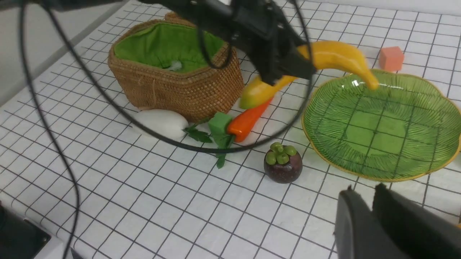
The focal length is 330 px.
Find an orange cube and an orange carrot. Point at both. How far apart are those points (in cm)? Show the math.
Orange cube: at (391, 54), depth ≈ 65.5 cm
Orange carrot: at (240, 126), depth ≈ 61.5 cm
Offset in the image plane ≈ 33.3 cm
Depth offset = 65.5 - 61.5 = 4.0 cm
Distance = √(offset in the image plane² + depth offset²) = √(33.3² + 4.0²) = 33.5 cm
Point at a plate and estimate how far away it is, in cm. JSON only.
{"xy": [383, 132], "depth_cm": 58.5}
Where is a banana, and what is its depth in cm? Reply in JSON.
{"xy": [338, 56], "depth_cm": 42.0}
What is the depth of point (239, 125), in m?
0.617
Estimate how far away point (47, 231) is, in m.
0.585
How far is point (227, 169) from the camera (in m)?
0.596
